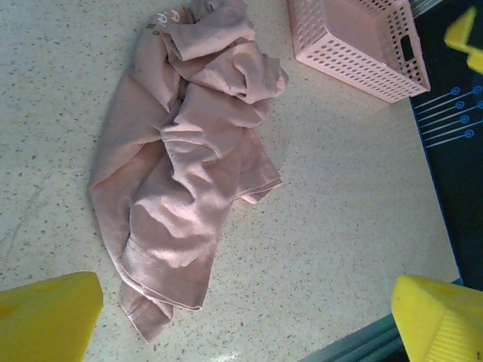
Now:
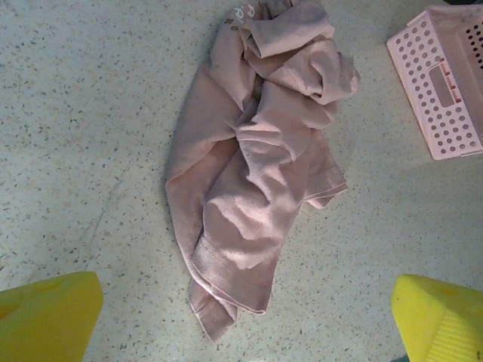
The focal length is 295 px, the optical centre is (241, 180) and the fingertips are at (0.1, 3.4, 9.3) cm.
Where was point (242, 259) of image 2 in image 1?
[173, 257]
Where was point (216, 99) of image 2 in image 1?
[142, 103]
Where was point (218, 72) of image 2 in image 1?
[142, 76]
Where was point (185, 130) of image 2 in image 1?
[109, 135]
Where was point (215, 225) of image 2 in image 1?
[142, 226]
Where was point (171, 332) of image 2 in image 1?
[103, 337]
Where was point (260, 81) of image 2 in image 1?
[185, 84]
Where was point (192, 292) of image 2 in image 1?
[124, 294]
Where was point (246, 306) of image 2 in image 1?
[181, 304]
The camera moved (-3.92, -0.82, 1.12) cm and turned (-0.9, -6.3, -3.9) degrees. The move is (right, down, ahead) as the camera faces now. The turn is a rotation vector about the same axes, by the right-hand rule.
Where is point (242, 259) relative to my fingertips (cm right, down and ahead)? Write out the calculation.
Same point in image 1: (173, 257)
Lens distortion: small
With the camera's turn undone = (173, 257) rotated by (0.9, 6.3, 3.9) degrees = (202, 247)
Parallax in x = 202 − 242 = -40 px
Pixels from centre = 202 − 241 = -39 px
Depth = (focal length × move right − pixels from centre × move ahead) / parallax = (295 × (-3.92) − (-39) × 1.12) / (-40) = (-1156.4 − (-43.68)) / (-40) = -1112.72 / (-40) = 27.8 cm
Right of the camera = (x − centre x) × depth / focal length = (242 − 241) × 27.8 / 295 = 0.1 cm
Down from the camera = (y − centre y) × depth / focal length = (259 − 180) × 27.8 / 295 = 7.4 cm
From the fingertips = (right, down, depth) − fingertips = (0.1, 7.4, 27.8) − (0.1, 3.4, 9.3) = (0.0, 4.0, 18.5) cm
Would the fingertips close on that exact spot? no
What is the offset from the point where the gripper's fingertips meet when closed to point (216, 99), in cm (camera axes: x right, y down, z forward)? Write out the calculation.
Same point in image 1: (142, 103)
Lens distortion: small
With the camera's turn undone = (142, 103) rotated by (0.9, 6.3, 3.9) degrees = (182, 95)
Parallax in x = 182 − 216 = -34 px
Pixels from centre = 182 − 241 = -59 px
Depth = (focal length × move right − pixels from centre × move ahead) / parallax = (295 × (-3.92) − (-59) × 1.12) / (-34) = (-1156.4 − (-66.08)) / (-34) = -1090.32 / (-34) = 32.1 cm
Right of the camera = (x − centre x) × depth / focal length = (216 − 241) × 32.1 / 295 = -2.7 cm
Down from the camera = (y − centre y) × depth / focal length = (99 − 180) × 32.1 / 295 = -8.8 cm
From the fingertips = (right, down, depth) − fingertips = (-2.7, -8.8, 32.1) − (0.1, 3.4, 9.3) = (-2.8, -12.2, 22.8) cm
Would the fingertips close on that exact spot? no
